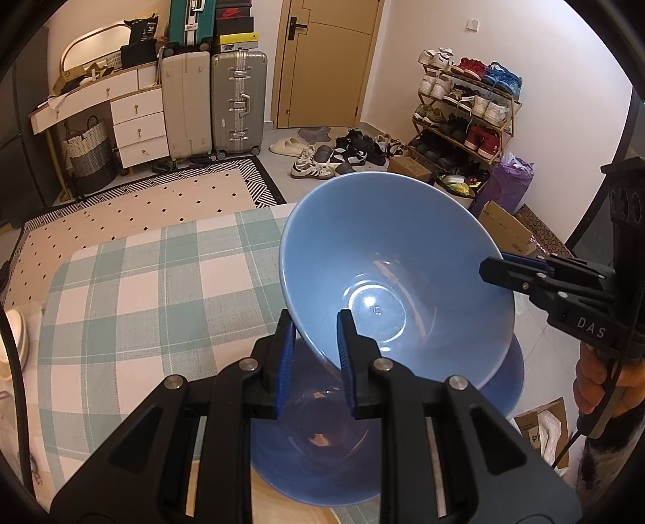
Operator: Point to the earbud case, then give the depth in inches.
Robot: not visible
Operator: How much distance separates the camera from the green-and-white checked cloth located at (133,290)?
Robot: ~14.6 inches
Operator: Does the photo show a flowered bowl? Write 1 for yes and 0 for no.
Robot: 0
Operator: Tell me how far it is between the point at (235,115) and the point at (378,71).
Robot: ~71.2 inches
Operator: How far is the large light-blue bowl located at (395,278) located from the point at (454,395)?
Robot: ~7.2 inches
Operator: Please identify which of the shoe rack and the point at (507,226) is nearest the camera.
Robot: the point at (507,226)
